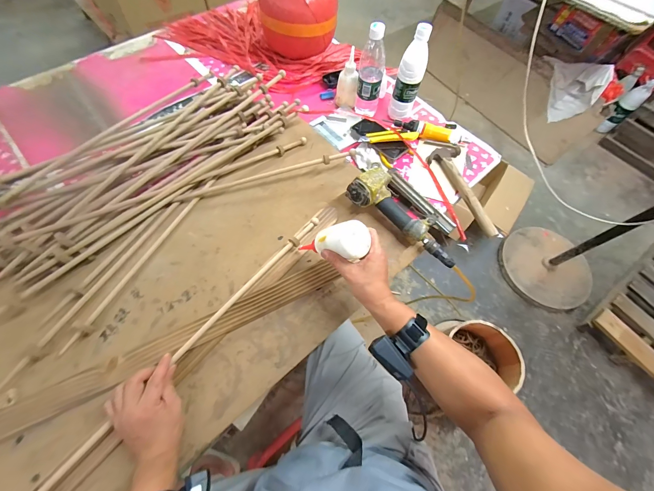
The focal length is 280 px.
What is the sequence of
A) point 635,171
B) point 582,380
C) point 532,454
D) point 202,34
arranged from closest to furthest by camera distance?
point 532,454 → point 202,34 → point 582,380 → point 635,171

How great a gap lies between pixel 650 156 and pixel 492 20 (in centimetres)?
114.0

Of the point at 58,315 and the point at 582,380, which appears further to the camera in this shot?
the point at 582,380

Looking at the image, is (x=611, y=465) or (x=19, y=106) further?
(x=611, y=465)

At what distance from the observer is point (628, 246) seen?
1.232m

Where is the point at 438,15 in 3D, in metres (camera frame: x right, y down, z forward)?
(0.622, -1.288, 1.589)

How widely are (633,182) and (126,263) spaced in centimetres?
218.6

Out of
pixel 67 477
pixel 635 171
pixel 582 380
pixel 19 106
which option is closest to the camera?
pixel 67 477

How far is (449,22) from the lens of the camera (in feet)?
5.118

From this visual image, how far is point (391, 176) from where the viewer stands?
0.675m

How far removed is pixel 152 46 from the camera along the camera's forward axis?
2.864 ft

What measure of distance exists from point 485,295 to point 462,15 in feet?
4.856

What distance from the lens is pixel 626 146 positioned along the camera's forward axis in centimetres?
142.6

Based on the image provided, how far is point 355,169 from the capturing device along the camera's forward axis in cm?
71.0

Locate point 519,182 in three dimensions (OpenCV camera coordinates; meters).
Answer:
(0.819, -0.267, 1.206)

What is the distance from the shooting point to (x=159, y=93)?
2.698 ft

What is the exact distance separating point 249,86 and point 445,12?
4.836 ft

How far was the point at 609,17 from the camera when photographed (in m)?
1.064

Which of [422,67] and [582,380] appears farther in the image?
[582,380]

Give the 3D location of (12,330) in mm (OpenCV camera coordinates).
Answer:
(-576, 156, 519)

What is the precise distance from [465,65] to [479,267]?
118.9 cm

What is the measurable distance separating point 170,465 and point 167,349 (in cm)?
17.3

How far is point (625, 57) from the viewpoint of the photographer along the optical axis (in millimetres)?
1623
